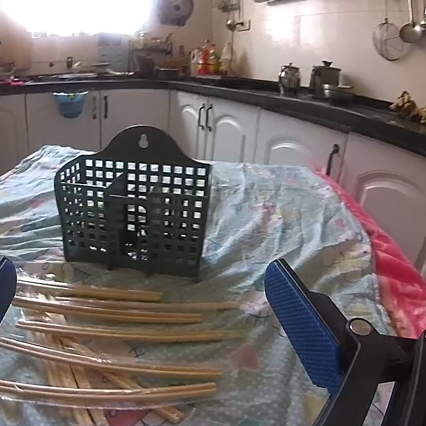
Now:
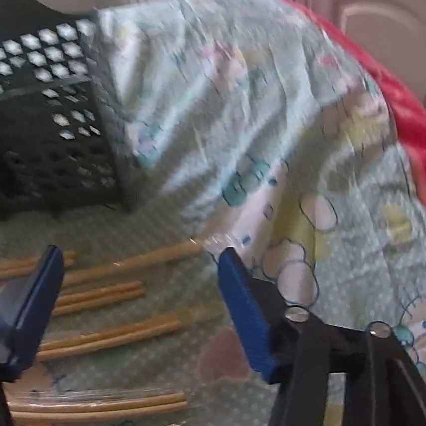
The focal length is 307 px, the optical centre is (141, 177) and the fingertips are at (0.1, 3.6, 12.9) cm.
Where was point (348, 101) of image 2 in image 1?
[344, 247]
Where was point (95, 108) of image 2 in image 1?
[201, 219]
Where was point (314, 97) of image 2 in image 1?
[321, 242]
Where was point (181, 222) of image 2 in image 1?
[228, 293]
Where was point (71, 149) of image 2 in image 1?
[179, 235]
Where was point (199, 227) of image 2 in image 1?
[238, 297]
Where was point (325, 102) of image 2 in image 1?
[328, 245]
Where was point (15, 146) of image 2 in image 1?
[147, 223]
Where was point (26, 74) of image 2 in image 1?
[156, 186]
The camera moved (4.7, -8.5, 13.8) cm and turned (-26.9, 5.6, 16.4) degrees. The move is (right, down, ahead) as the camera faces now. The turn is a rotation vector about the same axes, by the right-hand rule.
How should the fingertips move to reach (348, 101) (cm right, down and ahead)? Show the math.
In image 1: (344, 247)
Lens distortion: too large to triangulate
Depth by eye ~ 24.3 cm
Right of the camera ~ 20.3 cm
Down from the camera ~ -7.4 cm
From the fingertips = (right, down, depth) - fingertips = (20.3, -7.4, 24.3) - (0.1, 3.6, 12.9) = (20.2, -11.0, 11.4) cm
Would closing now pinch that exact spot? no
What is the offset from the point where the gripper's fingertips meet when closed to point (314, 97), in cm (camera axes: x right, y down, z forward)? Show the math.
In image 1: (321, 242)
Lens distortion: too large to triangulate
Depth by eye ~ 25.1 cm
Right of the camera ~ 16.4 cm
Down from the camera ~ -7.6 cm
From the fingertips = (right, down, depth) - fingertips = (16.4, -7.6, 25.1) - (0.1, 3.6, 12.9) = (16.3, -11.2, 12.2) cm
Would closing now pinch that exact spot? no
